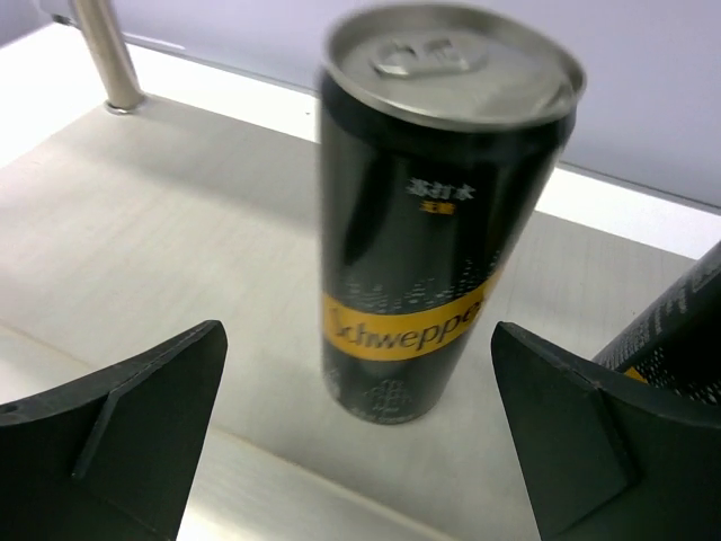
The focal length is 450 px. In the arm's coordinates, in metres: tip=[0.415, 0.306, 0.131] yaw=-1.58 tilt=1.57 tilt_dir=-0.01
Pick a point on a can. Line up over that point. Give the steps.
Can: pixel (448, 102)
Where the gripper would land: (356, 331)
Offset right in the image ≈ 0.013 m
Offset up in the image ≈ -0.003 m
Image right, in the arm's axes = (cos(yaw), sin(yaw)) = (cos(-1.58), sin(-1.58)) = (-0.009, -1.000)
Image up, in the arm's axes = (-sin(yaw), cos(yaw)) = (1.000, -0.009)
Move = offset right × image right + offset up × image up = 0.013 × (-0.009, -1.000) + (-0.003) × (1.000, -0.009) = (-0.003, -0.013) m
New position = tip + move = (0.415, 0.306) + (-0.003, -0.013) = (0.412, 0.293) m
Distance to move = √((-0.003)² + (-0.013)²) = 0.013 m
Lined up to begin with (within 0.02 m)? 0.013 < 0.02, so yes
